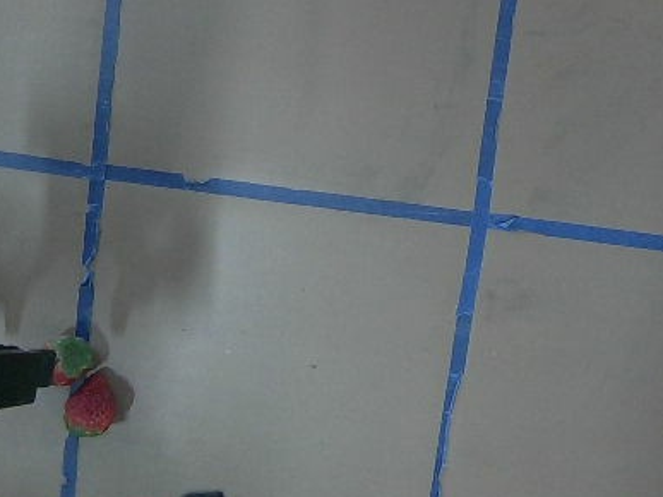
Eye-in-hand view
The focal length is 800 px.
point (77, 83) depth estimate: 51.1 cm
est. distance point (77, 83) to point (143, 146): 5.6 cm
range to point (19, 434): 54.8 cm
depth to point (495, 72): 48.4 cm
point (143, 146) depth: 51.3 cm
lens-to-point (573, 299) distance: 50.0 cm
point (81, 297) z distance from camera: 53.0 cm
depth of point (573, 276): 49.8 cm
